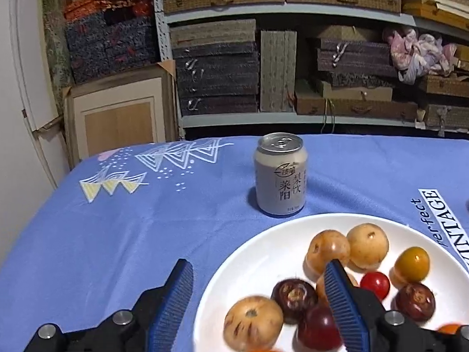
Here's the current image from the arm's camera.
Can the hand, opened 100 millimeters, get around the silver drink can at column 280, row 156?

yes

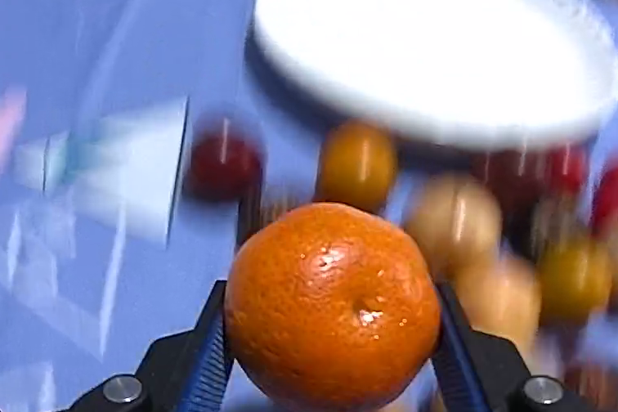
Can the hand, opened 20 millimeters, get around the orange at column 331, row 302?

no

